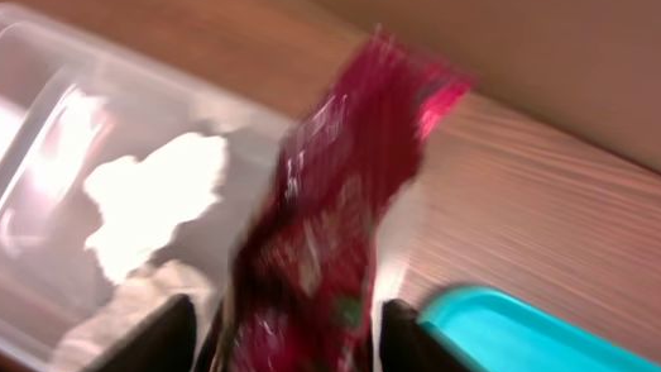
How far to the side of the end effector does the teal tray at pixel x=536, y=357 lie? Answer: Right by 187 mm.
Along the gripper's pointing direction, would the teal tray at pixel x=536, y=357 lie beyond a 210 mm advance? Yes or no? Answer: No.
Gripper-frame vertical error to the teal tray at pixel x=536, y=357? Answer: Down by 190 mm.
